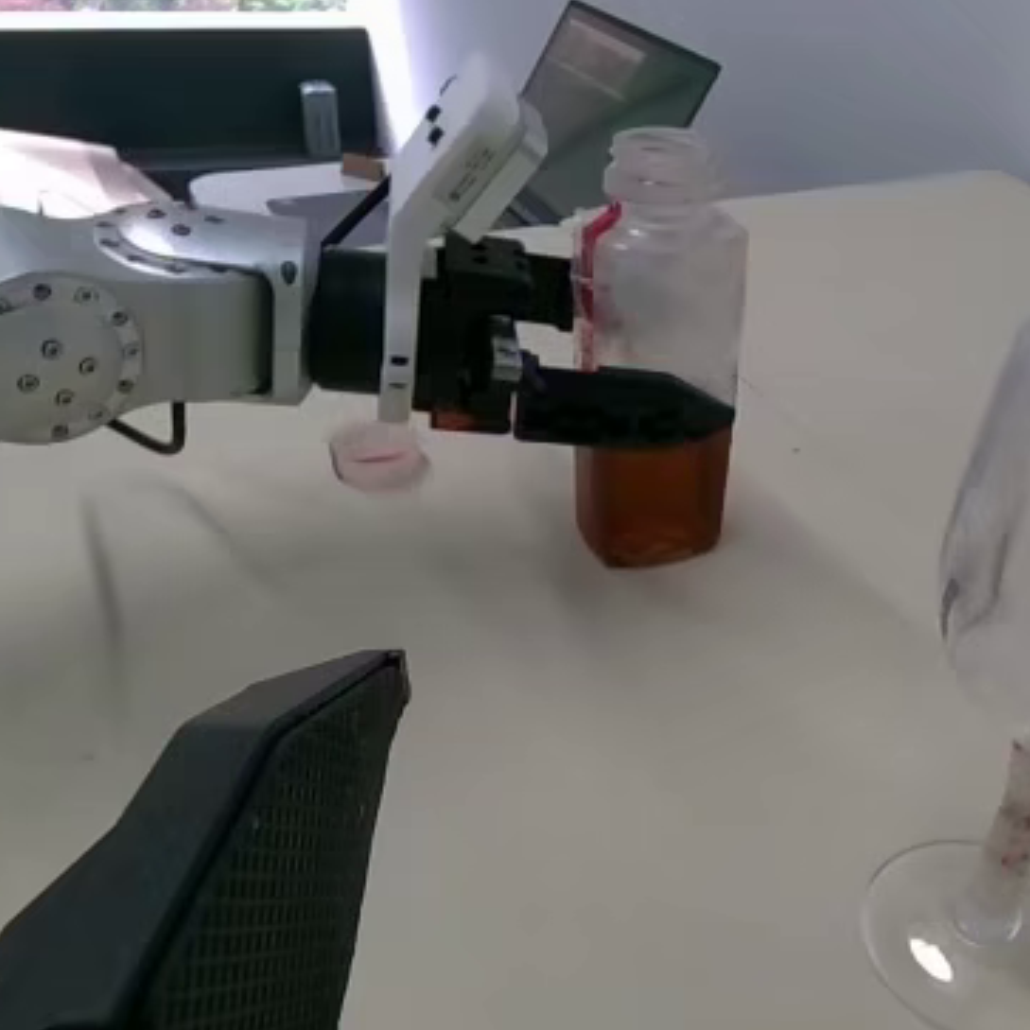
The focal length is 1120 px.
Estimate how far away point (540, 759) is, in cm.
35.1
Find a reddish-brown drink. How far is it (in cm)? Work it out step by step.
Location: (659, 489)
Endpoints: (578, 513), (724, 492)
Apparent size = sqrt((724 - 578)^2 + (513 - 492)^2) = 148 px
Actual size: about 5.5 cm
Depth = focal length * actual size / apparent size = 1120 * 5.5 / 148 = 41.6 cm
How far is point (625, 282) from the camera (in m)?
0.361
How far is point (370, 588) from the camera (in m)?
0.415
